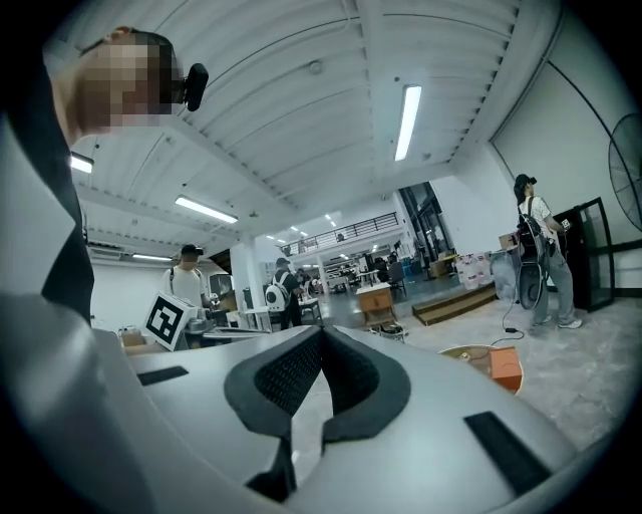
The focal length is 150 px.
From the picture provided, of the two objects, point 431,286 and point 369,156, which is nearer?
point 369,156

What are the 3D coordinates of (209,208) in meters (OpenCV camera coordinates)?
(-1.791, -0.711, 2.040)

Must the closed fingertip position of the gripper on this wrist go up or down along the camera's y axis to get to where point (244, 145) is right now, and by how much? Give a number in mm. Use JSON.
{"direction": "up", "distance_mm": 1419}

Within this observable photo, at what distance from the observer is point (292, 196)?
3061 millimetres

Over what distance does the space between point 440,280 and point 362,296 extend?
2.65 meters

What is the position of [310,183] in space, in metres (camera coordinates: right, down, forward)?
(-0.207, -1.296, 2.663)

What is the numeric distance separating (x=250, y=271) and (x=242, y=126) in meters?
3.25

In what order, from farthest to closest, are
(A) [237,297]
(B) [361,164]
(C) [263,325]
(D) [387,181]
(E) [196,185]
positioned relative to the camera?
(A) [237,297] > (C) [263,325] > (D) [387,181] > (B) [361,164] > (E) [196,185]

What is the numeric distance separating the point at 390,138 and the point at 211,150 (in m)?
2.50

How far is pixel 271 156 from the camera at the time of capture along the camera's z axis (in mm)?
1885

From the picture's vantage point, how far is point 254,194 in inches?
103.45

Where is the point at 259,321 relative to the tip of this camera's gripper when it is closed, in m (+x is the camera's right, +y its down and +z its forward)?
(-1.579, 1.700, 3.400)

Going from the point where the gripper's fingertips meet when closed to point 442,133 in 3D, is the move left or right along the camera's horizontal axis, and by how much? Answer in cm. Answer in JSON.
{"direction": "right", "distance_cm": 208.4}

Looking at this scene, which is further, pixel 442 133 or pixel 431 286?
pixel 431 286

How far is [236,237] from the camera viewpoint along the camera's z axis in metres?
3.96

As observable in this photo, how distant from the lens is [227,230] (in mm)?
3766

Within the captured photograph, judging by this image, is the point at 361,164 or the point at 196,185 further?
the point at 361,164

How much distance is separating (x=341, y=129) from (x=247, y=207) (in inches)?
93.63

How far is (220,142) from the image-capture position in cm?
138.5

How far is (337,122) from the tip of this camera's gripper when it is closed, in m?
2.25

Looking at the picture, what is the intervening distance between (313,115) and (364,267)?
365.0cm

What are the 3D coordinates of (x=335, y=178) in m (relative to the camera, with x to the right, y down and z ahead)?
(0.272, -1.461, 2.777)

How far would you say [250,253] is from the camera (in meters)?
3.83

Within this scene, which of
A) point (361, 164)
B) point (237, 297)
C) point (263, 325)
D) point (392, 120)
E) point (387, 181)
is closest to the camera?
point (392, 120)

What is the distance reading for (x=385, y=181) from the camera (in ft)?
10.00

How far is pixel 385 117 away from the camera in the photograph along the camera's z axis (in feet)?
4.99

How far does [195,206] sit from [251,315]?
290.4 cm
